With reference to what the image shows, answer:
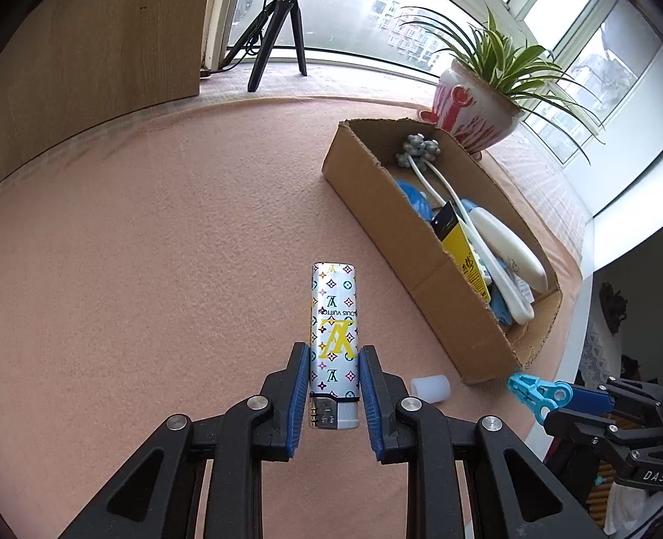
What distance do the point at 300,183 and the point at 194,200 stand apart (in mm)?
102

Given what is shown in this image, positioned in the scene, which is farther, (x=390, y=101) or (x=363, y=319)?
(x=390, y=101)

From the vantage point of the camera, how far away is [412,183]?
305 millimetres

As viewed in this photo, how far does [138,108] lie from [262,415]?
15.59 inches

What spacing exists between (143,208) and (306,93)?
12.55 inches

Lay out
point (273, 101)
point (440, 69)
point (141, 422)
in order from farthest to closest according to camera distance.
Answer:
point (440, 69)
point (273, 101)
point (141, 422)

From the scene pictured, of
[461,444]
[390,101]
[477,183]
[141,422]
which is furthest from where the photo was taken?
[390,101]

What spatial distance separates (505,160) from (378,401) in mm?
714

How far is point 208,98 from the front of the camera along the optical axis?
0.293 metres

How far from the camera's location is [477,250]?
237 mm

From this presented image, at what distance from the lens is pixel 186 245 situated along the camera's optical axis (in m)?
0.185

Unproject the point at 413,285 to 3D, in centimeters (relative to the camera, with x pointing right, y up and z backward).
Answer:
(6.8, -1.3, -21.6)

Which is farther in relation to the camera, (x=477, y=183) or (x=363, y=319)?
(x=477, y=183)

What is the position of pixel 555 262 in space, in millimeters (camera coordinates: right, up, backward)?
(422, 18, -380)

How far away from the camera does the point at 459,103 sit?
0.333 m

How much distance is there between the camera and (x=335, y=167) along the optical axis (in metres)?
0.244

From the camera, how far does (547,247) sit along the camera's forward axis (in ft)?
1.297

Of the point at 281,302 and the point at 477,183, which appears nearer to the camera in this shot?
the point at 281,302

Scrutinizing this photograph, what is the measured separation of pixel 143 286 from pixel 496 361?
26.4cm

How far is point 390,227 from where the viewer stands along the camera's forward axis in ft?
0.702

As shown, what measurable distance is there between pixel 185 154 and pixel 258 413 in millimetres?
258

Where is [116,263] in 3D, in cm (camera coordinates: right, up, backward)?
(-16.4, 0.7, -15.8)

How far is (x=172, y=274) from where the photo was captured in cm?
17.1
